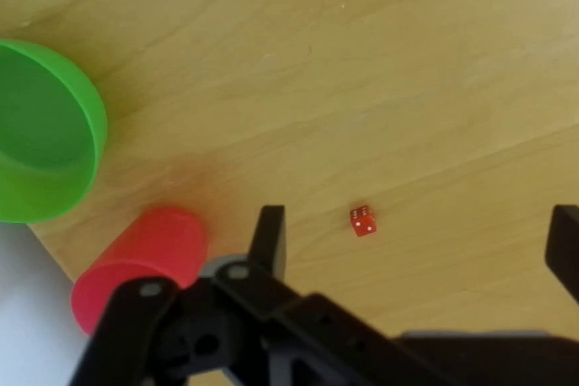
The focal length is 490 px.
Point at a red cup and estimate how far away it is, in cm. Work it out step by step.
Pixel: (160, 247)
Edge pixels: (70, 295), (204, 230)
Size in the image = √((204 - 70)² + (295 - 230)²) = 149 px
True size ≈ 9.6 cm
Depth = focal length × true size / size in the image = 490 × 9.6 / 149 = 31.6 cm
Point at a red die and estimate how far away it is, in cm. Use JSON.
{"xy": [361, 215], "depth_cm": 35.8}
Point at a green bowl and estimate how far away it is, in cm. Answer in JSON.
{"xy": [0, 123], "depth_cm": 33.4}
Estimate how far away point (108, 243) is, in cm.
38.0
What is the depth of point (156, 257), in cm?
29.3
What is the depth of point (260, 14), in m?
0.305
